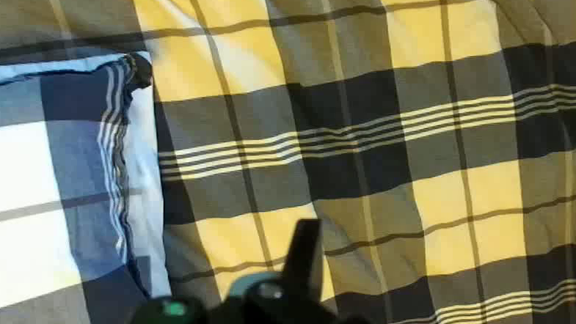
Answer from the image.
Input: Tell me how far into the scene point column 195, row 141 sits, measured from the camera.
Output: 68.5 centimetres
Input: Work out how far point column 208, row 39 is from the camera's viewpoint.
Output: 65.0 centimetres
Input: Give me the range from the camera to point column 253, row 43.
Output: 65.8 centimetres
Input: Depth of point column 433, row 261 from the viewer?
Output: 76.2 centimetres
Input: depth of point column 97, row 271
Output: 53.2 centimetres
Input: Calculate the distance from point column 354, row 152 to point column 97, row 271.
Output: 33.9 centimetres
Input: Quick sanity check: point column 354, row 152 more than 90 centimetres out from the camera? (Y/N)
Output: N
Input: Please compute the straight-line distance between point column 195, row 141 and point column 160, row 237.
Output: 12.4 centimetres
